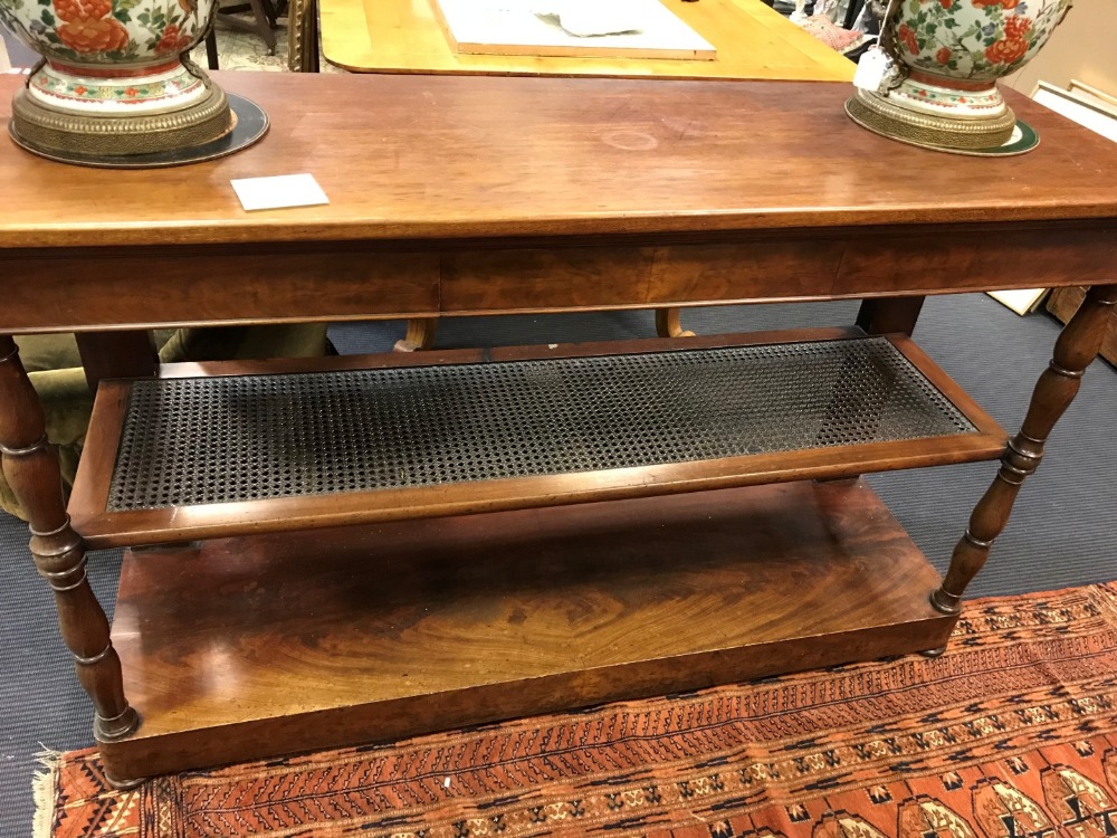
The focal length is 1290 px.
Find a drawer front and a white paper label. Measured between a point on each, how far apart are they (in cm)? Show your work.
Drawer front: pixel (637, 276), depth ~ 140.0 cm
White paper label: pixel (279, 191), depth ~ 129.0 cm
Gap in the image plane ~ 37.1 cm
Depth gap = 140.0 - 129.0 = 11.0 cm
Distance = sqrt(gap in the image plane**2 + depth gap**2) = sqrt(37.1**2 + 11.0**2) = 38.7 cm
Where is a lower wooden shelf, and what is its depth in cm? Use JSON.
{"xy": [505, 615], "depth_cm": 182.4}
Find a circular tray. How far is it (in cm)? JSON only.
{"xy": [182, 156], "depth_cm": 132.9}
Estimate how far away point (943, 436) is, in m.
1.737
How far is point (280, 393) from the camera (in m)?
1.713
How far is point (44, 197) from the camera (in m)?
1.238
